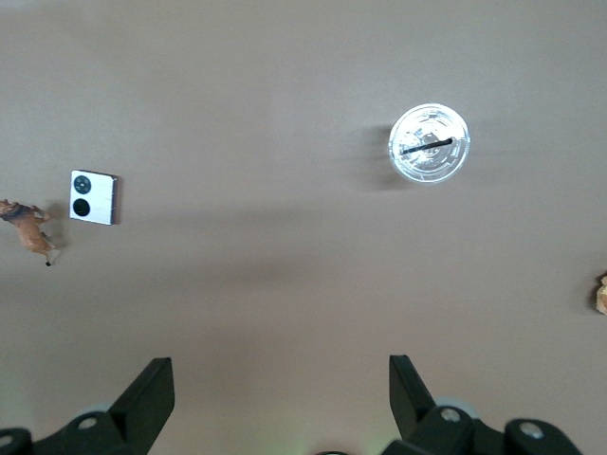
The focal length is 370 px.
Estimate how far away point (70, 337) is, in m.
0.702
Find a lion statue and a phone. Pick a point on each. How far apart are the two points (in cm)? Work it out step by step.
Lion statue: at (28, 228), depth ~ 61.2 cm
Phone: at (93, 198), depth ~ 63.0 cm
Difference in the image plane ~ 11.2 cm
Depth difference = 63.0 - 61.2 = 1.8 cm
Distance = sqrt(difference in the image plane**2 + depth difference**2) = sqrt(11.2**2 + 1.8**2) = 11.3 cm
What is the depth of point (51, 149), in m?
0.635
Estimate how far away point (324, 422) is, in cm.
69.2
